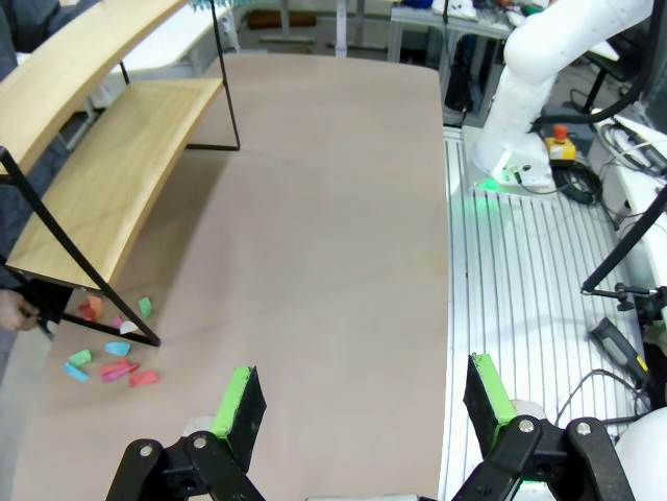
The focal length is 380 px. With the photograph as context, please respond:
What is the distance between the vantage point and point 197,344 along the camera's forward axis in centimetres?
48.6

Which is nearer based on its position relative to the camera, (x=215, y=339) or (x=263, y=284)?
(x=215, y=339)

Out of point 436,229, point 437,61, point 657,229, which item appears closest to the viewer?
point 436,229

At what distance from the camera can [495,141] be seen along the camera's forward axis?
31.49 inches

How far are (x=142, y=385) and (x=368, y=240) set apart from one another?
15.66 inches

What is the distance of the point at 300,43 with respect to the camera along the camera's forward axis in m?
3.074

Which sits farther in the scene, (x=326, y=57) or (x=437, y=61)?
(x=437, y=61)

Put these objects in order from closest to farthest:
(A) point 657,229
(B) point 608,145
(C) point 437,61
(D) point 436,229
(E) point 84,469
1. (E) point 84,469
2. (D) point 436,229
3. (A) point 657,229
4. (B) point 608,145
5. (C) point 437,61

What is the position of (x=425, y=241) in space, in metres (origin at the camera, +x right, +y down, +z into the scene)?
(0.139, -0.024, 0.587)

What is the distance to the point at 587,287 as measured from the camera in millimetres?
575

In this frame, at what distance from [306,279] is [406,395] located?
216 millimetres

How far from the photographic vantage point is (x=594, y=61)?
1.847 metres

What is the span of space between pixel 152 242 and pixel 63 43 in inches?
13.85

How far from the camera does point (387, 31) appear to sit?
3086 millimetres

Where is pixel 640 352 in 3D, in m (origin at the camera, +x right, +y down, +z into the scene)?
(0.655, 0.206, 0.614)

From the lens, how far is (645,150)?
81.9cm

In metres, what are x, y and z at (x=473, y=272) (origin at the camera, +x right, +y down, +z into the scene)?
(0.272, 0.032, 0.728)

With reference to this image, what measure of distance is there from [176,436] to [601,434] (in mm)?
472

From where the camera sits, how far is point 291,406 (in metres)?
0.447

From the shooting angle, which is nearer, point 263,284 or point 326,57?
point 263,284

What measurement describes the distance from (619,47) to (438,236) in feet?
9.227

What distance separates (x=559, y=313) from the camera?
67.5 centimetres

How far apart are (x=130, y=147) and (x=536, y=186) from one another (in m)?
0.874
